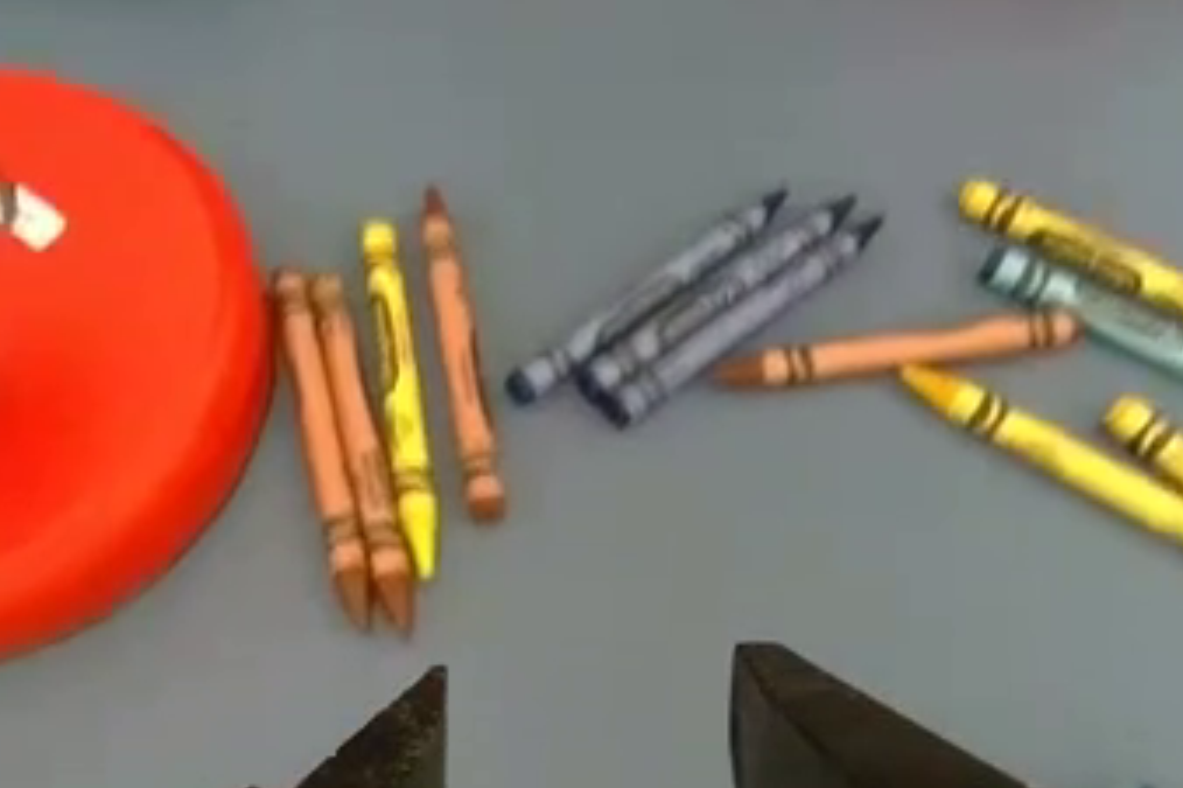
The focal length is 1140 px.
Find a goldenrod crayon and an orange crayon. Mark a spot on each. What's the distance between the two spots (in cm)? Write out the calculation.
Goldenrod crayon: pixel (1072, 243), depth: about 28.1 cm
Orange crayon: pixel (1013, 334), depth: about 26.8 cm
Difference across the image: about 3.3 cm
Depth difference = 28.1 - 26.8 = 1.3 cm
Total distance = sqrt(difference across the image^2 + depth difference^2) = sqrt(3.3^2 + 1.3^2) = 3.5 cm
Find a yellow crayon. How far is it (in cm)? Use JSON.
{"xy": [1121, 488], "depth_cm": 25.1}
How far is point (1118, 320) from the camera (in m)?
0.272
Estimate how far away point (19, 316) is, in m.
0.243
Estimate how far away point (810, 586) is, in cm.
24.7
